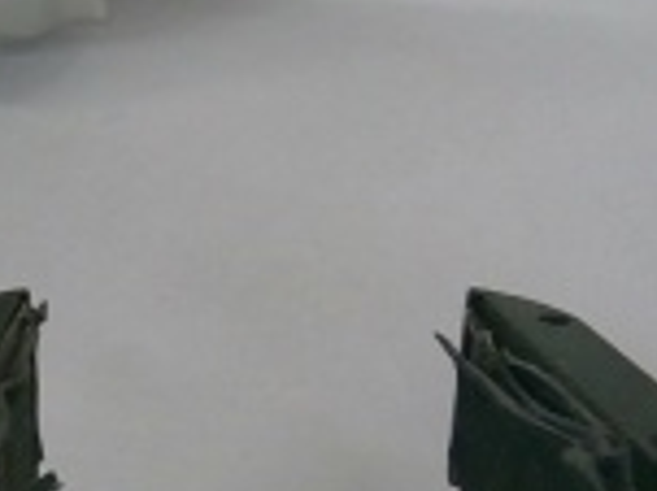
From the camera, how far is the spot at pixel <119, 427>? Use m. 0.154 m
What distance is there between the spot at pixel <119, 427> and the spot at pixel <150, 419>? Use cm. 0.5 cm
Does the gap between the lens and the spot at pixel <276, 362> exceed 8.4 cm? yes
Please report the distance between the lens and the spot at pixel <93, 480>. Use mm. 147 mm
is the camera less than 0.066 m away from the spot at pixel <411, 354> no
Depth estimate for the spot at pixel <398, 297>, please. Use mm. 171 mm
